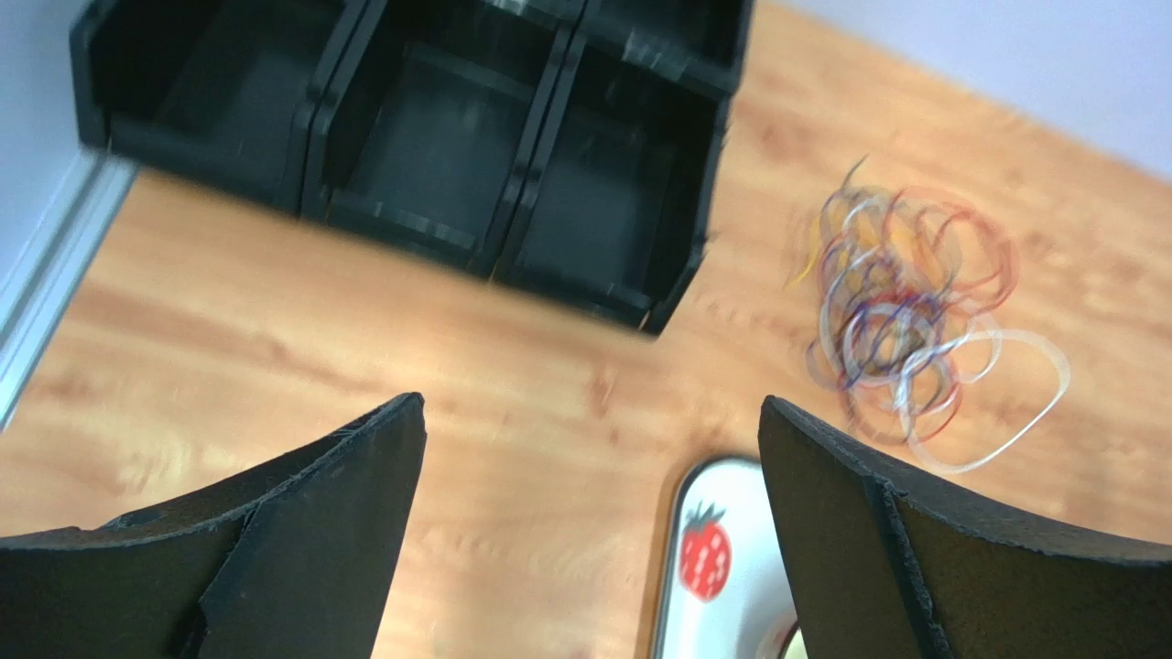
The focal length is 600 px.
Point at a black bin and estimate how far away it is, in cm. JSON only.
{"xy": [201, 71], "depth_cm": 39.0}
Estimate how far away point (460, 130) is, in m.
0.437
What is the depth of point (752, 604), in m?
0.411
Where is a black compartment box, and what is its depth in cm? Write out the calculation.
Pixel: (604, 245)
Edges: (584, 308), (660, 77)
Apparent size = sqrt((660 - 584)^2 + (308 - 77)^2) = 243 px
Physical size: about 17.5 cm
Depth = focal length * physical size / apparent size = 600 * 17.5 / 243 = 43.2 cm
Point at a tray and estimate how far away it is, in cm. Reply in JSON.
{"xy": [730, 621], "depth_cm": 40.4}
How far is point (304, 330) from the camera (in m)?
0.374
